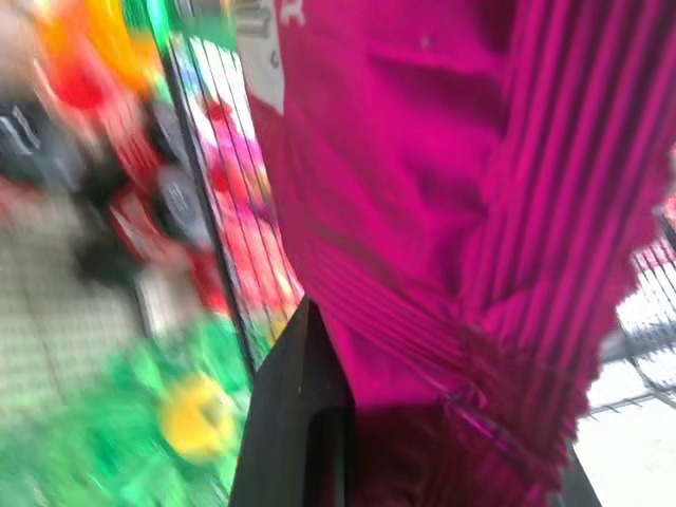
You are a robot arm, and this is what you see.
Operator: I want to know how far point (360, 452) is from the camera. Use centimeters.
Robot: 6.4 cm.
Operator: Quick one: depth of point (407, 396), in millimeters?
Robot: 63 mm.
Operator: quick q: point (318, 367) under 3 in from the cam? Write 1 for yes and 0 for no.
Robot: 1
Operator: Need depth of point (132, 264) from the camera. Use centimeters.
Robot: 31.5 cm.
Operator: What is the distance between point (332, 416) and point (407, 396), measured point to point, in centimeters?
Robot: 1.2 cm.
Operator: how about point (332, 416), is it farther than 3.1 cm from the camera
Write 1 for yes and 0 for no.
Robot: 1
